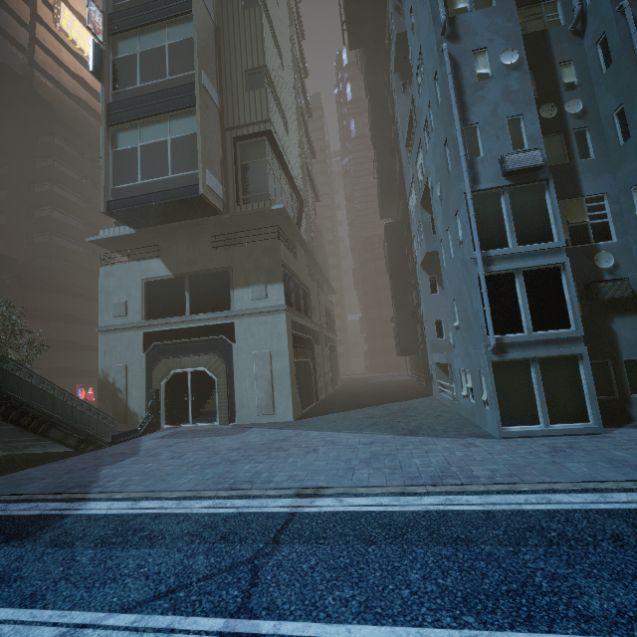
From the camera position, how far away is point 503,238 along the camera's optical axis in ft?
36.8

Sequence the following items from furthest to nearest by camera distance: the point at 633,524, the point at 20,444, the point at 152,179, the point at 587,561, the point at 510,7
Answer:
the point at 152,179, the point at 20,444, the point at 510,7, the point at 633,524, the point at 587,561

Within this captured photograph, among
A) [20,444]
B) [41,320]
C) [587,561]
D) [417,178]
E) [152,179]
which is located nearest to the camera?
[587,561]

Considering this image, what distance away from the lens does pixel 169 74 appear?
18094 mm

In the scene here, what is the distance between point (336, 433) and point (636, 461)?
888 cm

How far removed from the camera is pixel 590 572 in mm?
4109

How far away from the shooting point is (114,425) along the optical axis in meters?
15.4

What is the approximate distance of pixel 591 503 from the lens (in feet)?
19.2

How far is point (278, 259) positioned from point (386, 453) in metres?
12.1

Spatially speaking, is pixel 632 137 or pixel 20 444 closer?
pixel 632 137

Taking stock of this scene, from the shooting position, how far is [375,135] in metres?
30.0

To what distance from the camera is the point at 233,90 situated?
20.3 m

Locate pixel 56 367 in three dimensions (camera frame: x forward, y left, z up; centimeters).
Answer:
(3409, 2807, -527)

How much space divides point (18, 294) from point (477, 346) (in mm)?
39708

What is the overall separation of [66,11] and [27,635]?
60432 millimetres

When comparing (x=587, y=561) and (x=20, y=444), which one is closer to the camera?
(x=587, y=561)

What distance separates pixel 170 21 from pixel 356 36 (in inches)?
629

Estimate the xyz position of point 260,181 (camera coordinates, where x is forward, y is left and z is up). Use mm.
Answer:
(19844, 3628, 8527)

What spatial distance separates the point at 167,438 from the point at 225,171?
15.4 meters

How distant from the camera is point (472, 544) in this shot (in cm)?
491

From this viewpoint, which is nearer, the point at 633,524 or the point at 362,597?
the point at 362,597

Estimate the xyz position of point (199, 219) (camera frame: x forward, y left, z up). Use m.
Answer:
(18.91, 7.06, 5.88)

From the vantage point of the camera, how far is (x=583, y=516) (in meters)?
5.45
